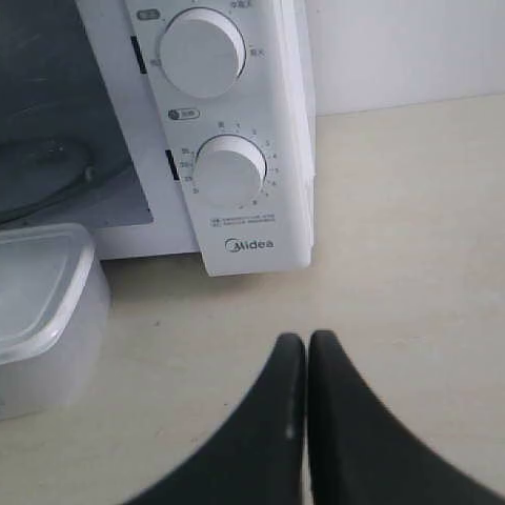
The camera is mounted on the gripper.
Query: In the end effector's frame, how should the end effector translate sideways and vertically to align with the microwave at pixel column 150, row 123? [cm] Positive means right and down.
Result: -9.9, -2.3
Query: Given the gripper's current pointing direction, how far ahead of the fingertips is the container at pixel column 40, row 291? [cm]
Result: 21.0
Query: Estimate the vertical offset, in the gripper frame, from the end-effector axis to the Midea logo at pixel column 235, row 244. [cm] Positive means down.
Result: 6.2
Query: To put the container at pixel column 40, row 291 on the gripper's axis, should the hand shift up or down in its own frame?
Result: down
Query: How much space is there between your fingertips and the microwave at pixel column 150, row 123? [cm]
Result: 25.9
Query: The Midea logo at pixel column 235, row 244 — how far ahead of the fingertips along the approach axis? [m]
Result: 0.239
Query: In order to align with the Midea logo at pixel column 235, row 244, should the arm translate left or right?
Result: left
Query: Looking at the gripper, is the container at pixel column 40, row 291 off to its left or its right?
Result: left
